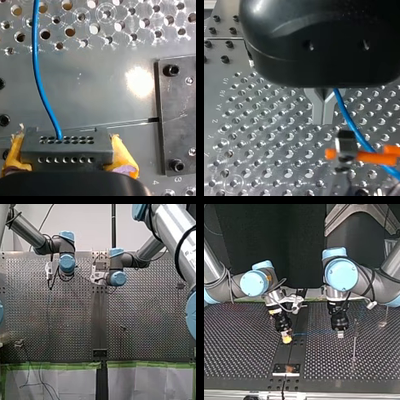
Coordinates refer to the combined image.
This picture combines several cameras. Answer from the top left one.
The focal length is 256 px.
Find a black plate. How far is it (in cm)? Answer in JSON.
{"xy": [188, 115], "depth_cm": 21.4}
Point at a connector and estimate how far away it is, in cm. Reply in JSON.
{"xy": [66, 142], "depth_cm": 11.9}
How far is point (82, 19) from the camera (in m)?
0.205
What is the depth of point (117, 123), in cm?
21.7
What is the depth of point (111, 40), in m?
0.208
